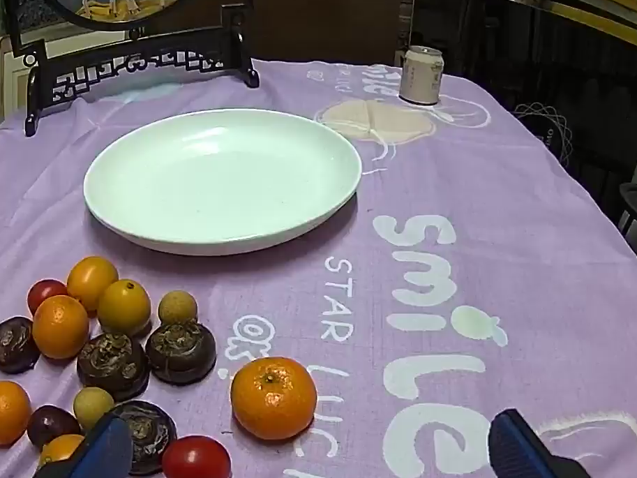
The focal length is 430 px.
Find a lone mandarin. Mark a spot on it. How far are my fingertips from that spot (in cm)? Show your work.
Where the fingertips would meet: pixel (316, 411), depth ≈ 12.9 cm
Lone mandarin: pixel (273, 398), depth ≈ 20.6 cm
Forward = object depth - fingertip depth = 20.6 - 12.9 = 7.7 cm
Right of the fingertips ≈ -2.0 cm
Down from the fingertips ≈ 1.5 cm
Straight-line distance = √(forward² + right² + down²) = √(7.7² + (-2.0)² + 1.5²) = 8.1 cm
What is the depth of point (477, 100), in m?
0.650
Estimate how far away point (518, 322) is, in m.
0.287
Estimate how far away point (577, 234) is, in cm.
37.2
